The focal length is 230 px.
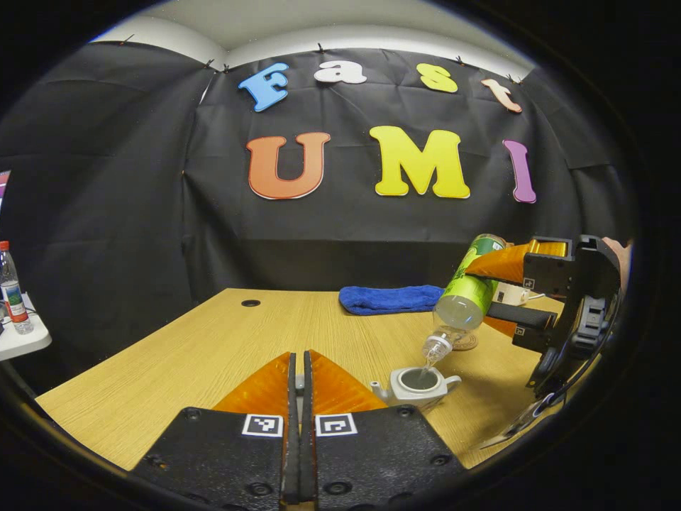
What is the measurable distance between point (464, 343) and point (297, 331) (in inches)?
12.73

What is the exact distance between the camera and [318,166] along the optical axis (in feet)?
2.32

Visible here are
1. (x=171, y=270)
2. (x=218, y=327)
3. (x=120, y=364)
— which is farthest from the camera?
(x=171, y=270)

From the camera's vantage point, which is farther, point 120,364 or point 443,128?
point 443,128

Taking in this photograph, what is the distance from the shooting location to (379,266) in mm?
708

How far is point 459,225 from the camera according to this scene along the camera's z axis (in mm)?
681

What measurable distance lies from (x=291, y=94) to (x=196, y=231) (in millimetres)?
738

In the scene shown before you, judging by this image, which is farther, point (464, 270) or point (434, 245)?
point (434, 245)

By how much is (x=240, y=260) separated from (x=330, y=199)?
1.271ft

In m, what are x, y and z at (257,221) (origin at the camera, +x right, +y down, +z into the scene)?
(-0.272, -0.130, 0.712)

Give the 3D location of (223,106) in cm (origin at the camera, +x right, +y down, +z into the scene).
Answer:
(-45.4, -73.8, 67.6)

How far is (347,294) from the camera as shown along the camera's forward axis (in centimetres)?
58.3

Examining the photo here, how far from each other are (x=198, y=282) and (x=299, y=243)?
0.43 m

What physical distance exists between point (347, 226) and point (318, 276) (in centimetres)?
20.1

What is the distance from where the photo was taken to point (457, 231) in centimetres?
68.2

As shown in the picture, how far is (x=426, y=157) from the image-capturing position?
2.204 feet

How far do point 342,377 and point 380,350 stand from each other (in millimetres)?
276

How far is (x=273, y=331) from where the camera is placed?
0.41m

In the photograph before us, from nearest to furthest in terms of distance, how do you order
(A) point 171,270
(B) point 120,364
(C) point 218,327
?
(B) point 120,364, (C) point 218,327, (A) point 171,270

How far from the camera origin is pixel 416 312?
0.53 m

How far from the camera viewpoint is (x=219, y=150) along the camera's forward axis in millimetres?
686

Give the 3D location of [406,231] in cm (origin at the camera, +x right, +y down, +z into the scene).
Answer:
(20.9, -8.4, 69.2)

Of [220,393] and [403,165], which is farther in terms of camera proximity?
[403,165]
